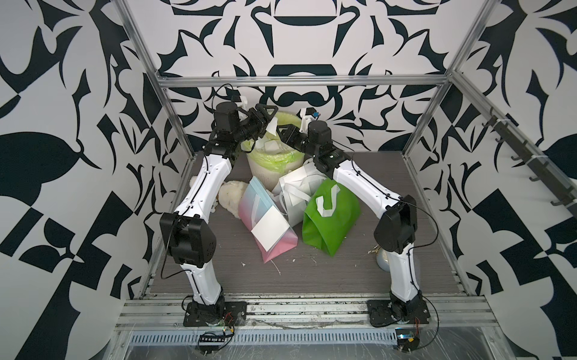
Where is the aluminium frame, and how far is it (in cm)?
(565, 170), 56.2 cm
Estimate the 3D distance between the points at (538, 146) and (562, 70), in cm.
19.2
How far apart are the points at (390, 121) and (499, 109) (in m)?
0.444
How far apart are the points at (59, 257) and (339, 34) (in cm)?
107.5
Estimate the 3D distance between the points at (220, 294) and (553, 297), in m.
0.879
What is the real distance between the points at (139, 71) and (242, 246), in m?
0.799
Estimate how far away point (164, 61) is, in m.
0.909
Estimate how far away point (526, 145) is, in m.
0.624
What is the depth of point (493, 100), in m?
0.760
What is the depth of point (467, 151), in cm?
86.5
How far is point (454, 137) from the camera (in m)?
0.940
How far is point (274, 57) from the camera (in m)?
0.902
